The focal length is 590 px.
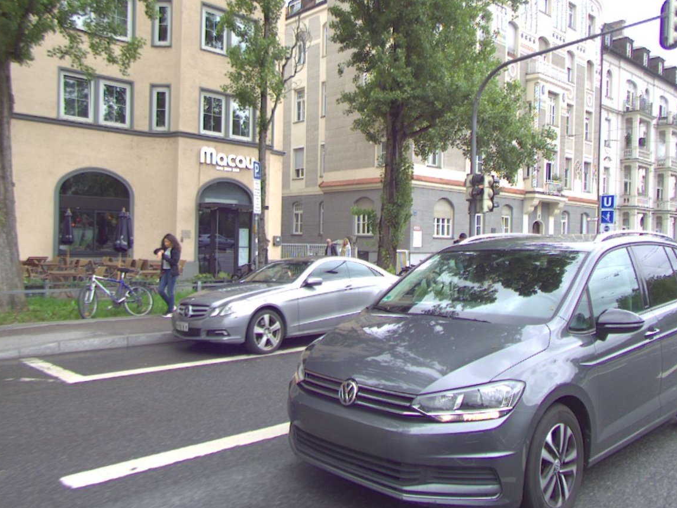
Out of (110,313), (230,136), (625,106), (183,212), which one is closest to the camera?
(110,313)

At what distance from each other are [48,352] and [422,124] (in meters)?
14.1

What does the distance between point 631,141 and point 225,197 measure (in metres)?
40.0

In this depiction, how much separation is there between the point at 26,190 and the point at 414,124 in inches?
497

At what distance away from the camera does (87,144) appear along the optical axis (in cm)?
1930

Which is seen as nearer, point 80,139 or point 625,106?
point 80,139

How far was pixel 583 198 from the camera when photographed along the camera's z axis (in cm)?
4464

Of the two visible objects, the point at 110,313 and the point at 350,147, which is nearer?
the point at 110,313

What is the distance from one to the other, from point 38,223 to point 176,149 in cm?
520

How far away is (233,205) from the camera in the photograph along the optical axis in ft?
70.9

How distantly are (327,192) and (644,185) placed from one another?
32.3 metres

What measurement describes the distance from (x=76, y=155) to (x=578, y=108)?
36.8 meters

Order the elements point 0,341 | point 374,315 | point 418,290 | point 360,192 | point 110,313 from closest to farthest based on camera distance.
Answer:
point 374,315, point 418,290, point 0,341, point 110,313, point 360,192

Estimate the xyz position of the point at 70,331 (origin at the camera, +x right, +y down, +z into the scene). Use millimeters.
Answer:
(-4169, 1157, 8892)

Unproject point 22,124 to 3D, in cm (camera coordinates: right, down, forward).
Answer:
(-995, -392, 1783)

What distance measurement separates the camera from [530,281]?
6.38 meters

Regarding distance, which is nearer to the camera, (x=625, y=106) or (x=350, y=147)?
(x=350, y=147)

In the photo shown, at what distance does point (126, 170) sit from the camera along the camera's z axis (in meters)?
20.3

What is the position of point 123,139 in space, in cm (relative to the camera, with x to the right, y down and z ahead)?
(-757, -387, 2014)

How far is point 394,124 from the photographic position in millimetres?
18253

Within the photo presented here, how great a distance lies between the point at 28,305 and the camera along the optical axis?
1146 centimetres

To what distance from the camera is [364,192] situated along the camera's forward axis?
33.8 m

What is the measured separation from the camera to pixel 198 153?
21067mm
